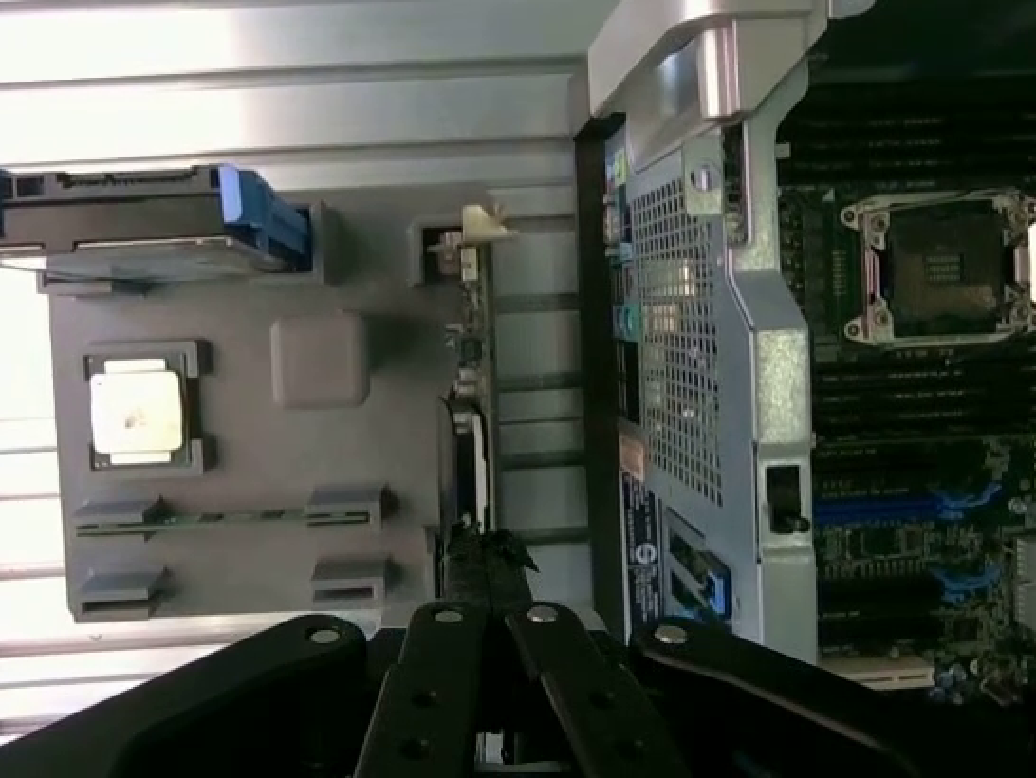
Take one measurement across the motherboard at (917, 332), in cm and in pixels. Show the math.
Actual size ≈ 29.3 cm
Edges: (917, 84), (917, 687)
Size in pixels = 687 − 84 = 603 px
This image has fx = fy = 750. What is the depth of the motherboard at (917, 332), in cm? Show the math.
Distance = focal length × actual size / size in pixels = 750 × 29.3 / 603 = 36.4 cm
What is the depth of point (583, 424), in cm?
38.1
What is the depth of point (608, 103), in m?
0.30
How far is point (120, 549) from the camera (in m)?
0.37
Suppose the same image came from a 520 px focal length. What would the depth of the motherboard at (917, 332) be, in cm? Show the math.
Distance = focal length × actual size / size in pixels = 520 × 29.3 / 603 = 25.3 cm
